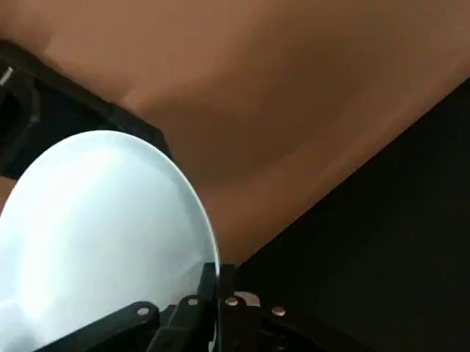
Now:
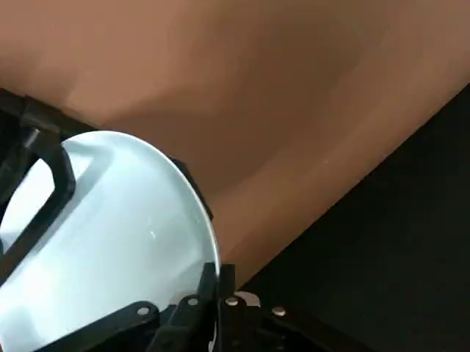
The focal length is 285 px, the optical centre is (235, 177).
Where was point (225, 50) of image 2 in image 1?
[200, 15]
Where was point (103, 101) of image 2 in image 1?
[80, 54]
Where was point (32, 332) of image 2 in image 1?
out of view
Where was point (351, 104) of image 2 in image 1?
[335, 88]
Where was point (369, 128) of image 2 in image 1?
[357, 117]
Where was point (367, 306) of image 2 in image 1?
[349, 299]
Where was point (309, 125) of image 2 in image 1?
[291, 106]
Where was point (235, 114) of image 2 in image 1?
[213, 83]
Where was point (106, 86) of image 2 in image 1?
[82, 39]
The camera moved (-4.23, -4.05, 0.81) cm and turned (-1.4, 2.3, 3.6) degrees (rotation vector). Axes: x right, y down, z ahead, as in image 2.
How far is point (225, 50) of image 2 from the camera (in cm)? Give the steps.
Same point in image 1: (200, 15)
Lens distortion: small
Without the rotation = (200, 15) rotated by (1.4, -2.3, -3.6) degrees = (177, 8)
Disparity in x = 177 - 225 = -48 px
Pixels from centre = 177 - 235 = -58 px
Depth = (focal length × move right - pixels from centre × move ahead) / disparity = (285 × (-4.23) - (-58) × 0.81) / (-48) = (-1205.55 - (-46.98)) / (-48) = -1158.57 / (-48) = 24.1 cm
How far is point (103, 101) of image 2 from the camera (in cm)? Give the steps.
Same point in image 1: (80, 54)
Lens distortion: small
Without the rotation = (80, 54) rotated by (1.4, -2.3, -3.6) degrees = (55, 53)
Disparity in x = 55 - 103 = -48 px
Pixels from centre = 55 - 235 = -180 px
Depth = (focal length × move right - pixels from centre × move ahead) / disparity = (285 × (-4.23) - (-180) × 0.81) / (-48) = (-1205.55 - (-145.8)) / (-48) = -1059.75 / (-48) = 22.1 cm
